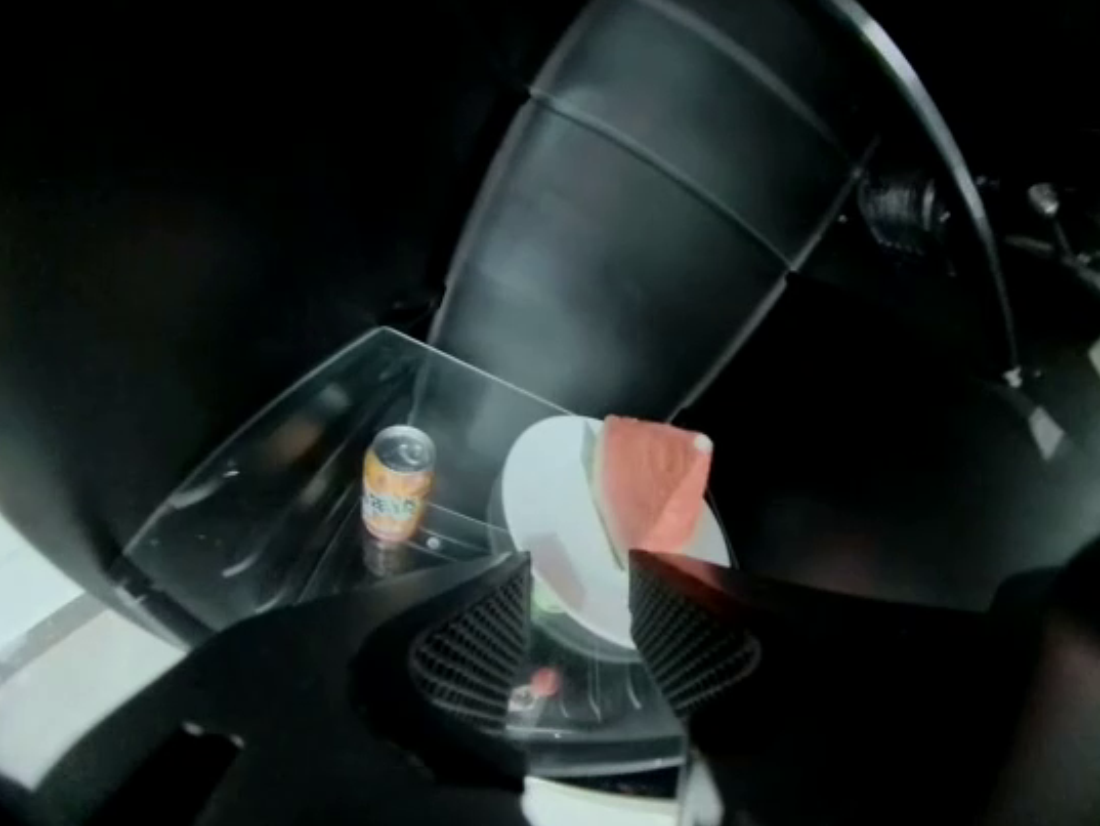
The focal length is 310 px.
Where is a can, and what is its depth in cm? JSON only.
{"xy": [398, 482], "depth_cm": 23.9}
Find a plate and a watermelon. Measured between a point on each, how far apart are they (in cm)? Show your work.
Plate: pixel (547, 513), depth ≈ 14.9 cm
Watermelon: pixel (660, 486), depth ≈ 14.9 cm
Difference across the image ≈ 5.8 cm
Depth difference = 14.9 − 14.9 = 0.0 cm
Straight-line distance = √(difference across the image² + depth difference²) = √(5.8² + 0.0²) = 5.8 cm
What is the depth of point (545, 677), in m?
0.29
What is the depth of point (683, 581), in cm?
7.4
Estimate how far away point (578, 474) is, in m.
0.18
